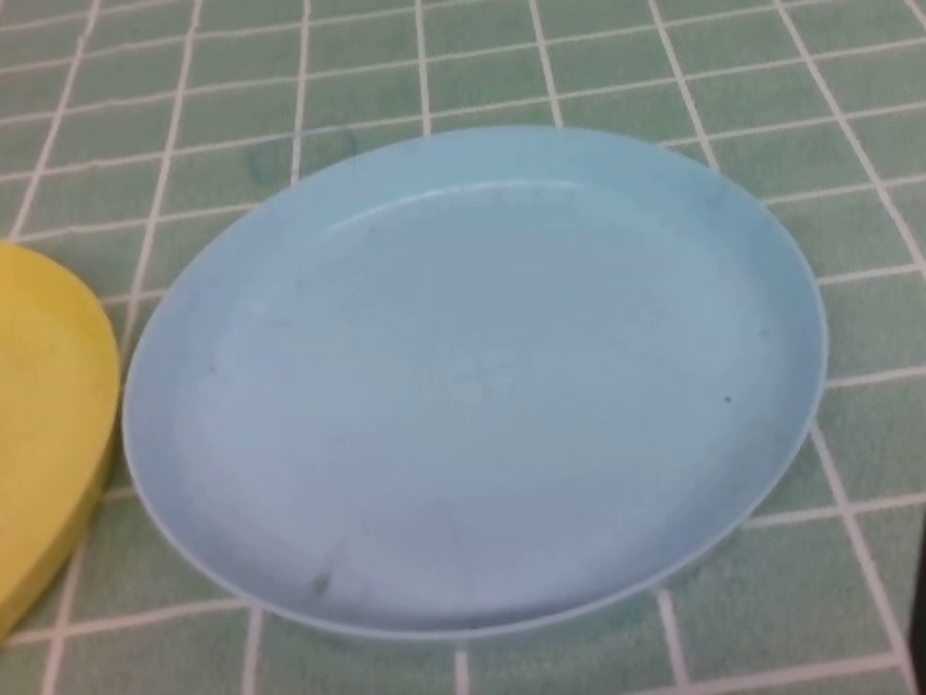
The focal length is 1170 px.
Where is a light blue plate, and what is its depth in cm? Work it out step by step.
Location: (492, 373)
Endpoints: (129, 453), (822, 314)
Size in the image = √((822 − 129)² + (453 − 314)²) = 707 px
True size ≈ 18.9 cm
Distance = focal length × true size ÷ size in the image = 1170 × 18.9 ÷ 707 = 31.3 cm
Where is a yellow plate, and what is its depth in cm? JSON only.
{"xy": [22, 354], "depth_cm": 35.4}
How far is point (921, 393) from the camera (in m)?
0.32
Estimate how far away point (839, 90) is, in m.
0.42
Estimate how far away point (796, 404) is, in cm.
30.6
